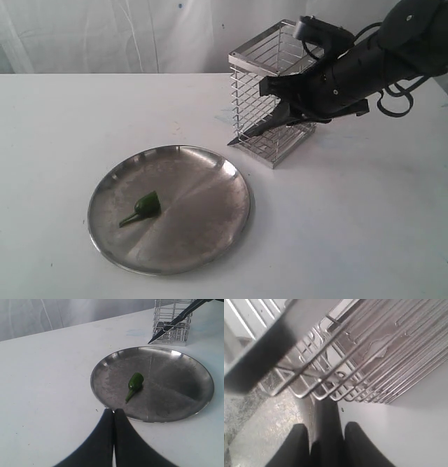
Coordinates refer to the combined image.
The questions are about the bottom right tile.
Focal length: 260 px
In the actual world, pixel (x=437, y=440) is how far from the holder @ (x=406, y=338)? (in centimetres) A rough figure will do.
around 10 centimetres
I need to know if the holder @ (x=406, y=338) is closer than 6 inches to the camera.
no
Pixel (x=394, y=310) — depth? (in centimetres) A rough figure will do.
around 27 centimetres
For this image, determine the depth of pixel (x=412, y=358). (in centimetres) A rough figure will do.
around 26 centimetres
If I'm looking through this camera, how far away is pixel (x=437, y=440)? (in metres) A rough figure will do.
around 0.24 metres
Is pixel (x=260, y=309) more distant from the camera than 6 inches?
yes
